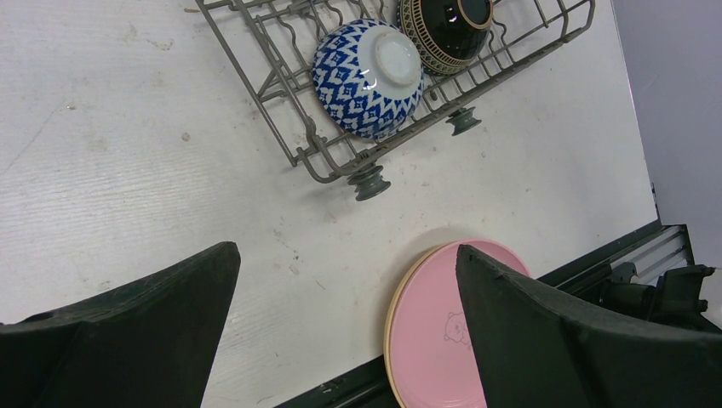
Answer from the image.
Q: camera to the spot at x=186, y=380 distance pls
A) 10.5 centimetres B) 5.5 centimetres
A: A
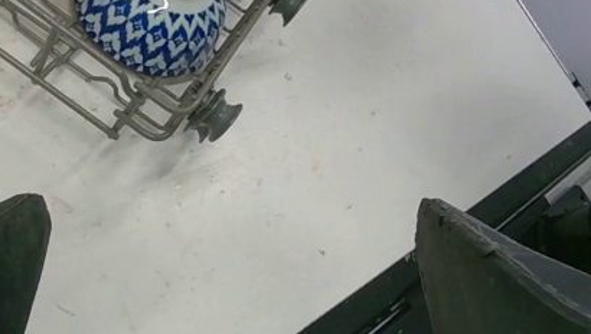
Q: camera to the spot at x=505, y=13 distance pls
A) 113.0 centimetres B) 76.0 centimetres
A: B
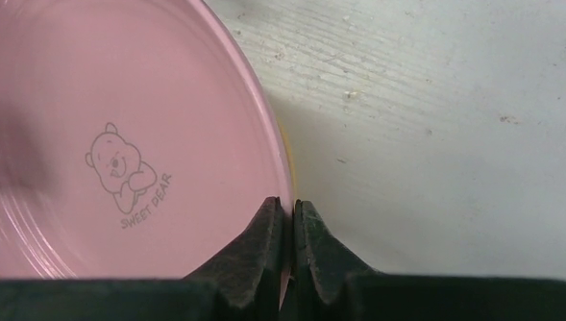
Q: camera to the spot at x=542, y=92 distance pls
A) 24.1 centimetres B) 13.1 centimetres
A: A
